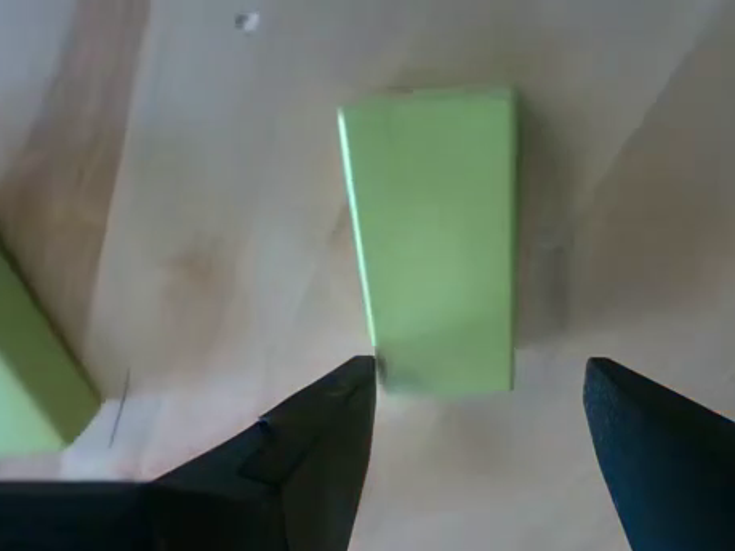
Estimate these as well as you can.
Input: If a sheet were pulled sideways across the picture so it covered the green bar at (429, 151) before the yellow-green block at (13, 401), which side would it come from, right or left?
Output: right
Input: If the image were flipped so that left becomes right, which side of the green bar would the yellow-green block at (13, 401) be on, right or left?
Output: right
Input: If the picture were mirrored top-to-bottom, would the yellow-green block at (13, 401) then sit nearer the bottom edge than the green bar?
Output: no
